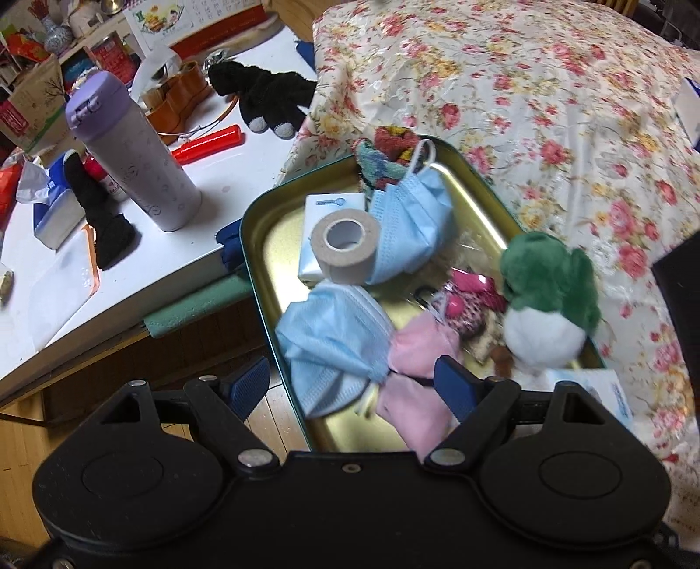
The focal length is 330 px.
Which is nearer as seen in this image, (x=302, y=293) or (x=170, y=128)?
(x=302, y=293)

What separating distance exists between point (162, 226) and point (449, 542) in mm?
354

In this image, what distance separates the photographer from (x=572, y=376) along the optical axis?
146 millimetres

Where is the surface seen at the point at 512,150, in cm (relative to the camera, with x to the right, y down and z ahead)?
(12.6, -10.7, 22.2)

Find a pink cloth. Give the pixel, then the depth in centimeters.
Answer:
(416, 355), 18.1 centimeters

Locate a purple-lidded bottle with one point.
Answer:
(136, 153)

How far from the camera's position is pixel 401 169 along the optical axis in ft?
0.724

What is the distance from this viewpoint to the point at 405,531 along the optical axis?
43 mm

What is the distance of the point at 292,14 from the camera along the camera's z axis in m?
0.646

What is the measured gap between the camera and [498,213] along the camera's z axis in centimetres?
23.8

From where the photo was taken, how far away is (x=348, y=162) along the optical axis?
267mm

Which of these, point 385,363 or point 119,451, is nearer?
point 119,451

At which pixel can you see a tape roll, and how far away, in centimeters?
(346,250), 20.0 centimeters

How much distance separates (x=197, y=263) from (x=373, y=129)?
216 millimetres

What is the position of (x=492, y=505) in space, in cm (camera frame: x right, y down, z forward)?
(2.5, 3.9, 4.5)

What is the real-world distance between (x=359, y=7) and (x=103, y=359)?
79.7 cm

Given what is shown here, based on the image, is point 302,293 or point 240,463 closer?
point 240,463

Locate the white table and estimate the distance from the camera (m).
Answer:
(131, 245), 0.312 m

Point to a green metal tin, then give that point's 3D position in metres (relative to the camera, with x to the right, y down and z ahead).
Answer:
(263, 219), at (-0.079, -0.058, 0.275)

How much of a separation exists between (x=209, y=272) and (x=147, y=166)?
0.415 feet

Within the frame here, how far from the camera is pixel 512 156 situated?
0.222 metres

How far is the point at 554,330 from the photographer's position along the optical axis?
148mm
